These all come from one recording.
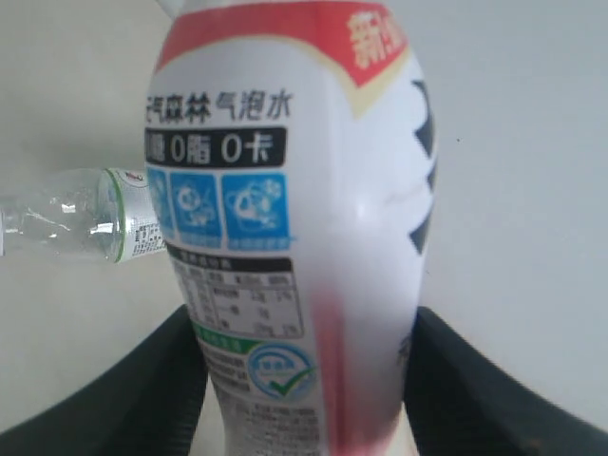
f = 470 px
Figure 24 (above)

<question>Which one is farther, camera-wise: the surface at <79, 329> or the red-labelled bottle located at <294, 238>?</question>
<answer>the surface at <79, 329></answer>
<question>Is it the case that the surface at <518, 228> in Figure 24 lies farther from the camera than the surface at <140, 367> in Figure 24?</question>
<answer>yep</answer>
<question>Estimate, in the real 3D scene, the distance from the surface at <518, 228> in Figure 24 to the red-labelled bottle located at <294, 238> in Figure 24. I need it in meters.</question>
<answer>approx. 0.396 m</answer>
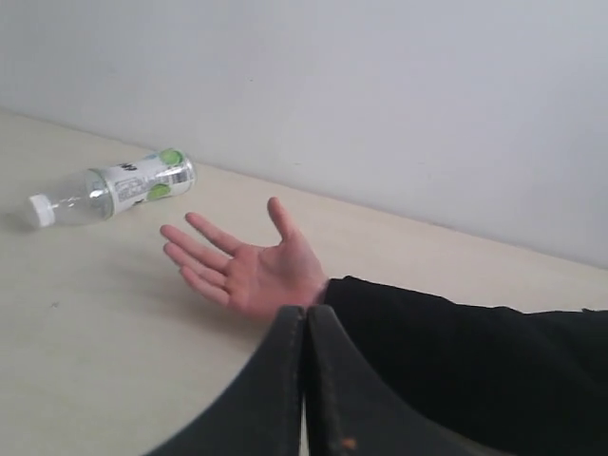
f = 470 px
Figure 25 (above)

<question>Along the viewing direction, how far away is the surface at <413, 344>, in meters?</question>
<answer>approx. 0.387 m</answer>
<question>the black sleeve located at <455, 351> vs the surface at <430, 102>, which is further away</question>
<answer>the surface at <430, 102></answer>
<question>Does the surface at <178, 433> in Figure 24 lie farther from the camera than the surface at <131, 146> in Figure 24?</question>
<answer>nope</answer>
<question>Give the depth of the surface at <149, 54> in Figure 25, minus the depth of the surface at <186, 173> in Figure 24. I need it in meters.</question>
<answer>0.683 m</answer>
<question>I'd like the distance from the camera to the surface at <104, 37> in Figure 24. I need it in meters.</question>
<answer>approx. 0.476 m</answer>
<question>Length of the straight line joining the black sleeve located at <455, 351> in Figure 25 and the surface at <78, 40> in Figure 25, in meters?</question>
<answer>approx. 0.738 m</answer>
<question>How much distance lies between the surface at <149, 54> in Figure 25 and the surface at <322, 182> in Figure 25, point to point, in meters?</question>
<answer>approx. 0.351 m</answer>
